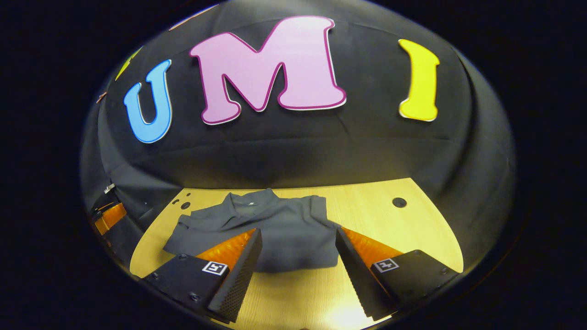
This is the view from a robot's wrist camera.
Between the dark grey collared garment seen at (x=275, y=229) and the light wooden table seen at (x=367, y=201), the distance is 30.3 cm.
The camera is separated from the dark grey collared garment seen at (x=275, y=229) by 36.9 cm.
Looking at the point at (x=301, y=70) and the light wooden table seen at (x=367, y=201), the one further back is the light wooden table seen at (x=367, y=201).
The camera sees the point at (x=414, y=188) at a depth of 42.4 cm.
The distance separating the point at (x=414, y=188) and the point at (x=318, y=233) is roughly 42.2 cm.
Along the camera's viewing axis, the point at (x=335, y=88) is 26.1 cm out.
